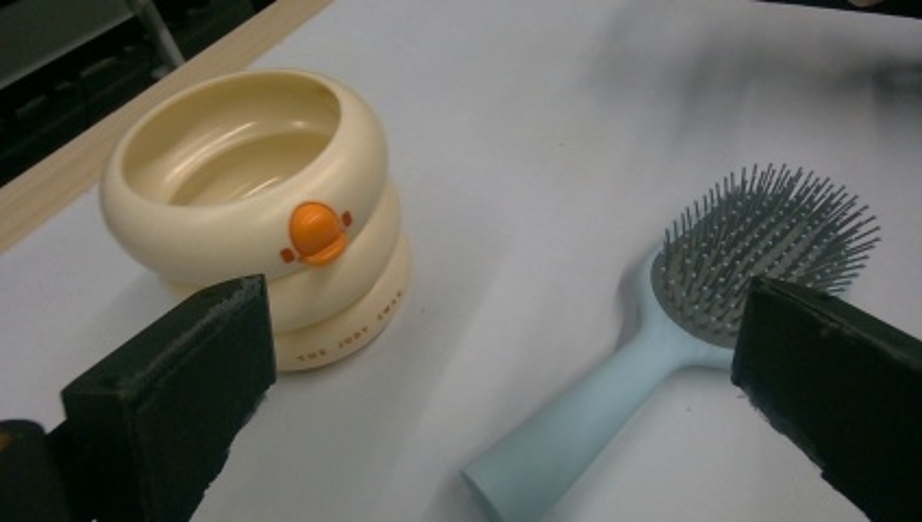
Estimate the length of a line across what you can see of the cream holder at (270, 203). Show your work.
Actual span ≈ 12.5 cm
Edge pixels: (153, 110), (403, 294)
Span in pixels = sqrt((403 - 153)^2 + (294 - 110)^2) = 310 px
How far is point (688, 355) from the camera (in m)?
0.20
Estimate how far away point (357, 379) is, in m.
0.21
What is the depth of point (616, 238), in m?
0.26
